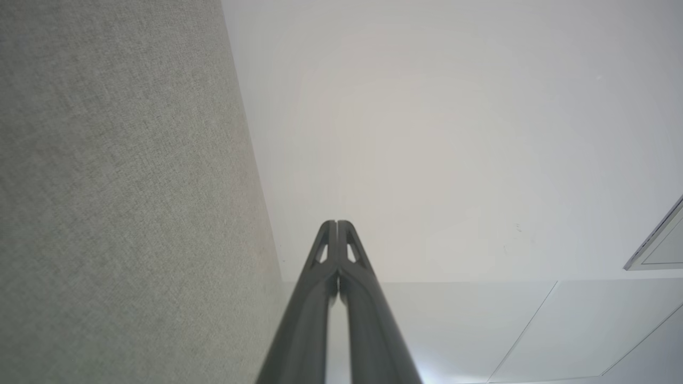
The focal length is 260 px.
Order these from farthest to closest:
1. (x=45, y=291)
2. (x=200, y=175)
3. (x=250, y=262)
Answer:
(x=250, y=262) > (x=200, y=175) > (x=45, y=291)

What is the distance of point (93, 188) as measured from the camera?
0.139m

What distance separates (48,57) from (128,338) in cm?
16.2

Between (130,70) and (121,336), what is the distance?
0.166m

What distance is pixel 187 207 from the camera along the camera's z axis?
8.60 inches

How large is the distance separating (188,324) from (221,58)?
272 millimetres

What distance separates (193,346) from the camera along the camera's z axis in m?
0.220

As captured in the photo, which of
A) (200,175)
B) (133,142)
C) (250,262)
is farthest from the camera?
(250,262)

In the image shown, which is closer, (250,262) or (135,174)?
(135,174)

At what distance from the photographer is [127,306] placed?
160 millimetres

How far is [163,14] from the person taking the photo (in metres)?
0.193

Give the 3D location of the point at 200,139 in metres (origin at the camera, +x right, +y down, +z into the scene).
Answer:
(-0.128, -0.044, 0.243)

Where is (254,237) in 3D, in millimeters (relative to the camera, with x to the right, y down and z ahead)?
(-117, 71, 366)

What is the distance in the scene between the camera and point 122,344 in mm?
155

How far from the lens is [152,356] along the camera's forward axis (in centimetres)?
17.7

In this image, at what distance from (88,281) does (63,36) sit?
0.414 ft

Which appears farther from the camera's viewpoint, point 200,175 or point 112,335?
point 200,175

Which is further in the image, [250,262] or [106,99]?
[250,262]

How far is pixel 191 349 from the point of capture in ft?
0.718

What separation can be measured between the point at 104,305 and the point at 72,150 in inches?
3.46

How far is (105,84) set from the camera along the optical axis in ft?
0.473

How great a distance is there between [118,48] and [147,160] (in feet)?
0.232

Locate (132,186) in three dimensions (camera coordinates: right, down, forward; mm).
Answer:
(-131, 0, 165)
